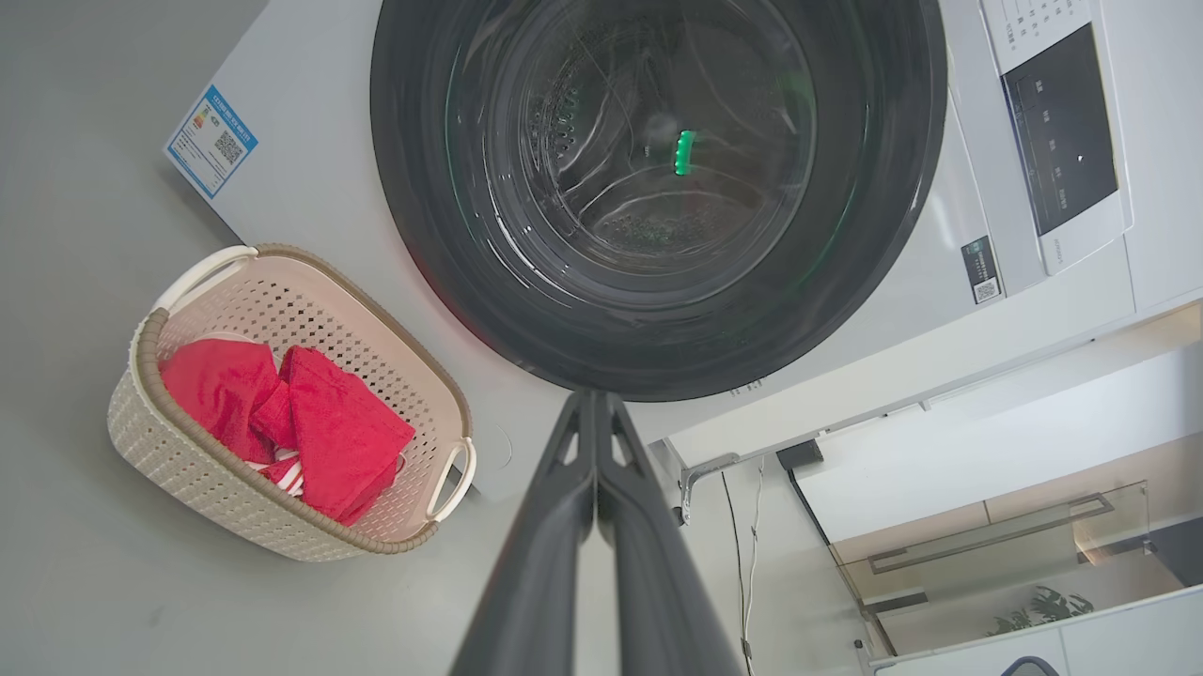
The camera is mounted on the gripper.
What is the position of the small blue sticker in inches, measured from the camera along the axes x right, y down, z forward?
(-15.7, -8.9, 17.9)
